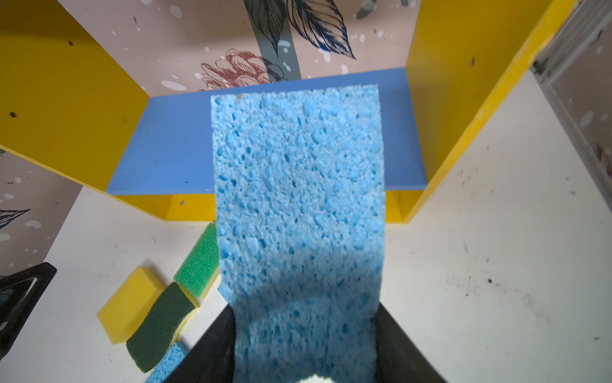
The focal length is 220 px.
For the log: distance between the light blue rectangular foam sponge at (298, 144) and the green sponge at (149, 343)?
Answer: 0.455 metres
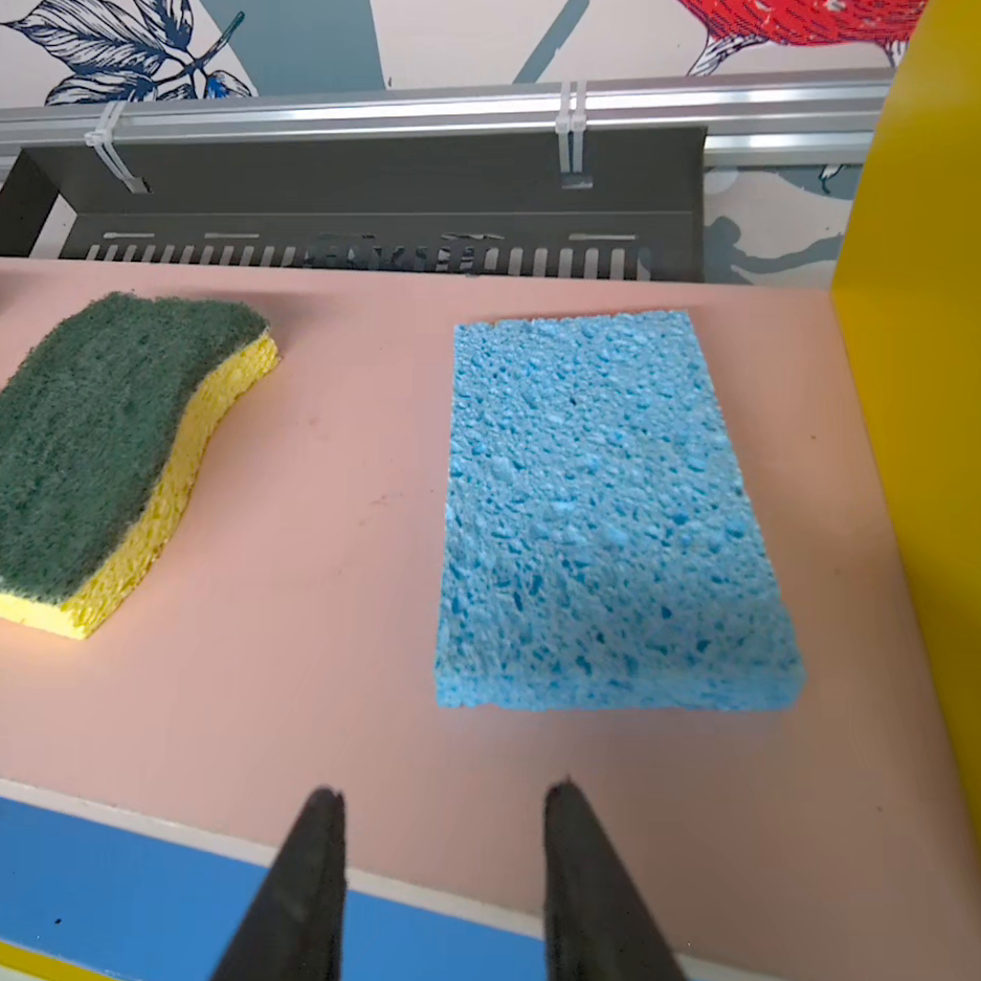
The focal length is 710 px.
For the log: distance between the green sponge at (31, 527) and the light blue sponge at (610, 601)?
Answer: 0.143 metres
